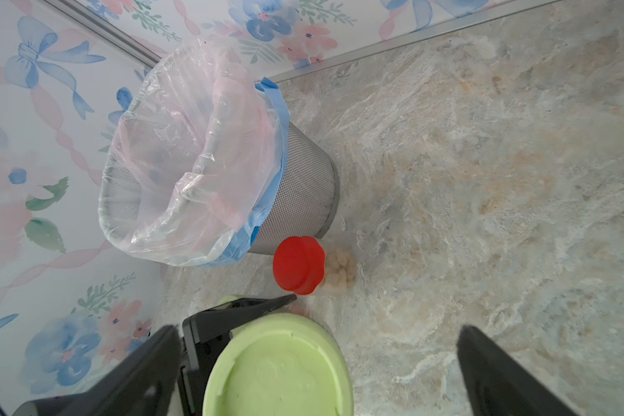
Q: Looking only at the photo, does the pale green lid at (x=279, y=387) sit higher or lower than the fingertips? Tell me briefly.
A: The pale green lid at (x=279, y=387) is lower in the photo.
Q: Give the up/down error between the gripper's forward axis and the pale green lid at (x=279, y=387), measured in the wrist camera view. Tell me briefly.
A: 7.2 centimeters down in the wrist view.
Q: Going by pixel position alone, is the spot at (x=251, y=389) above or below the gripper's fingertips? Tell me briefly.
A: In the frame, the spot at (x=251, y=389) is below the gripper's fingertips.
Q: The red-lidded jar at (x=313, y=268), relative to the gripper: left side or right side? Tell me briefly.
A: From what I can see, left.
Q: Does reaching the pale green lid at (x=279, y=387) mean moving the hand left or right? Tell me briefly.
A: Should be left.
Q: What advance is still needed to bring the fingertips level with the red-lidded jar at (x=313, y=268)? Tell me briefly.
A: Estimated 21.6 centimeters.
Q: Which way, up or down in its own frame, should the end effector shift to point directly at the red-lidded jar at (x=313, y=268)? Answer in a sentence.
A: The gripper should go down.
